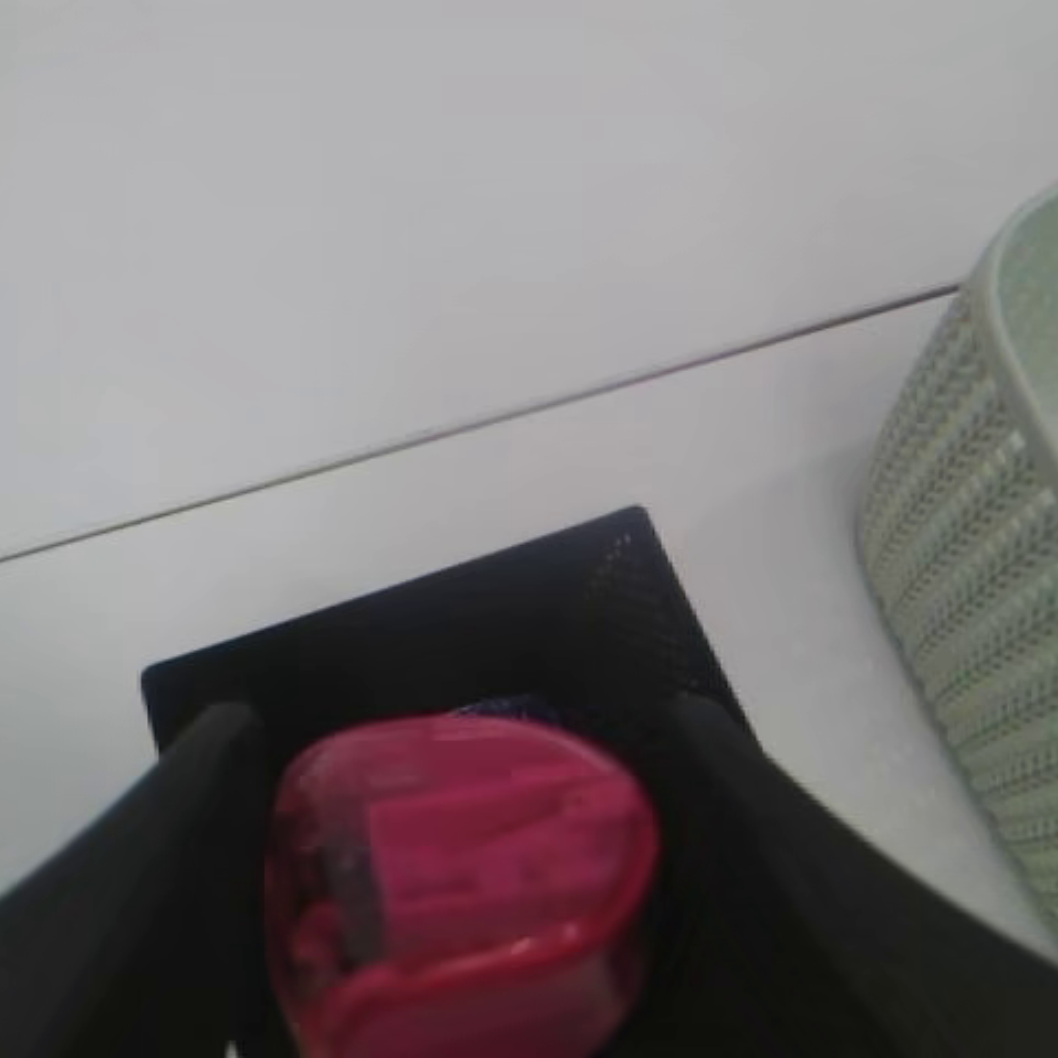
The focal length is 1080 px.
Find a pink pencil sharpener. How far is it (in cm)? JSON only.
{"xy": [463, 860], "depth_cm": 9.6}
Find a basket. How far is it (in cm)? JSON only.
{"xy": [1001, 527], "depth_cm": 19.7}
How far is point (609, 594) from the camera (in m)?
0.150
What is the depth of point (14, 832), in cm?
22.5
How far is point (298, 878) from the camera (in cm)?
9.9
